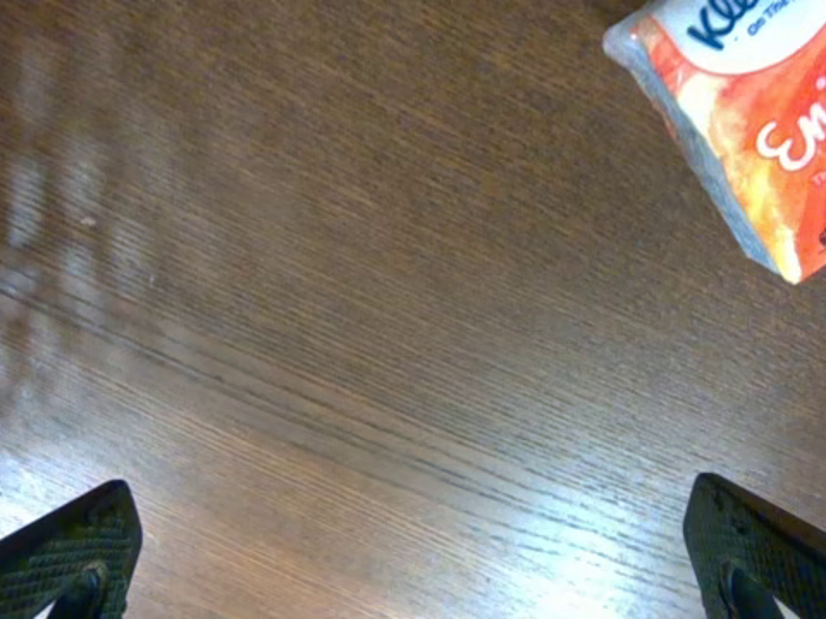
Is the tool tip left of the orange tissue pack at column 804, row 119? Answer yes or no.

yes

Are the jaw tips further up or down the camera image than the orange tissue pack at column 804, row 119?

In the camera image, the jaw tips appear further down.

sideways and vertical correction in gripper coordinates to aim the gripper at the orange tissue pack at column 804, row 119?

You'd move 3.3 in to the right and 2.2 in up.

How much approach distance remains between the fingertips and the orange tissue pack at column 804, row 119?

Estimated 2.1 in.

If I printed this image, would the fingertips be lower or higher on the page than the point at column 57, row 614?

In the image, the fingertips appear higher than the point at column 57, row 614.

